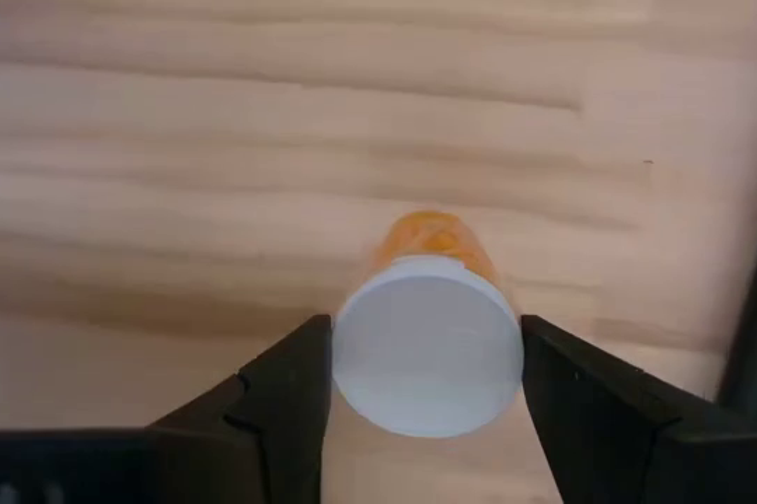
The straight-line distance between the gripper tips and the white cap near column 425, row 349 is 0.4 centimeters.
